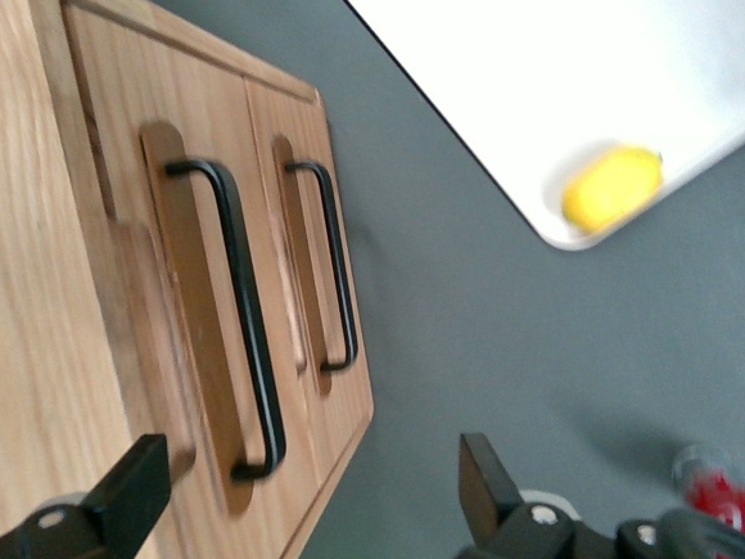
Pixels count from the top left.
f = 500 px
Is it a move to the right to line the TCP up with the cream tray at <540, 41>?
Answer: Yes
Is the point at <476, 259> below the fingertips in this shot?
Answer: No
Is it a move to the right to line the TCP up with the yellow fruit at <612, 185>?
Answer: Yes
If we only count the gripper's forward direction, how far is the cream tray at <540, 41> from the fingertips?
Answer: 29.7 cm
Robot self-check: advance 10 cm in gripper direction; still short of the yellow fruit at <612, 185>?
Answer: Yes
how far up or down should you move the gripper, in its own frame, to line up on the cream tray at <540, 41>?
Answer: 21.6 cm up
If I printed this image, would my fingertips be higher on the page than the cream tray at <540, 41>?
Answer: No
